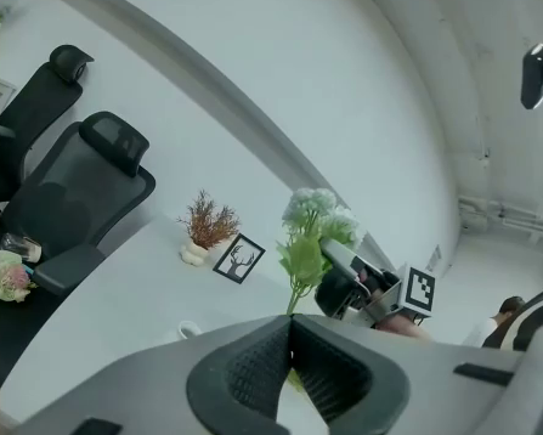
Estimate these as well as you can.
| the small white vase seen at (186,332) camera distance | 20.7 centimeters |
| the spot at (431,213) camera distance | 161.3 centimeters |
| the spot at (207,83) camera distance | 86.5 centimeters |
